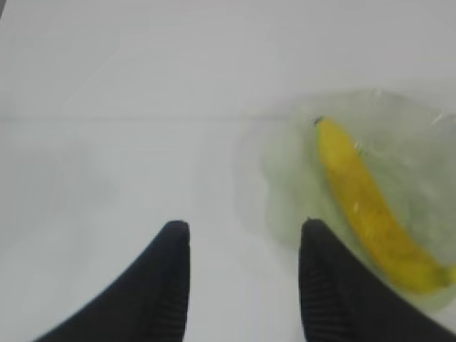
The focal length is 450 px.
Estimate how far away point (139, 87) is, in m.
0.52
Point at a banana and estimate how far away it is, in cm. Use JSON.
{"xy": [406, 264], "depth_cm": 37.0}
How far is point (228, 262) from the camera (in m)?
0.42
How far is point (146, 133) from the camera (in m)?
0.49
